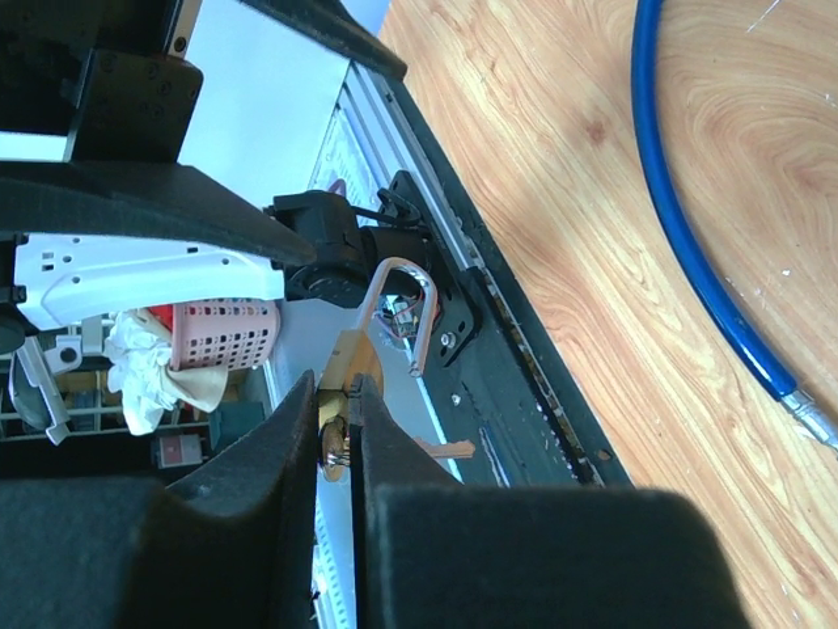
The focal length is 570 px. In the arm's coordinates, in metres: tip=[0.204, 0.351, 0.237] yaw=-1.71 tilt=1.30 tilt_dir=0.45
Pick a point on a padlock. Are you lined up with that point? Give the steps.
Padlock: pixel (354, 359)
Spot straight below the gripper: (807, 369)
Offset right in the picture ≈ -0.004 m
Offset up in the picture ≈ 0.007 m
Picture right, in the arm's axes = (cos(yaw), sin(yaw)) = (cos(-1.71), sin(-1.71)) = (-0.139, -0.990)
Picture up, in the arm's axes = (-sin(yaw), cos(yaw)) = (0.990, -0.139)
Move = offset right * picture right + offset up * picture up = -0.004 * (-0.139, -0.990) + 0.007 * (0.990, -0.139) = (0.007, 0.003) m
Target = tip + move = (0.204, 0.351) + (0.007, 0.003) = (0.211, 0.354) m
Distance to move = sqrt(0.007^2 + 0.003^2) = 0.008 m
Lined up (within 0.02 m)? 0.008 < 0.02, so yes
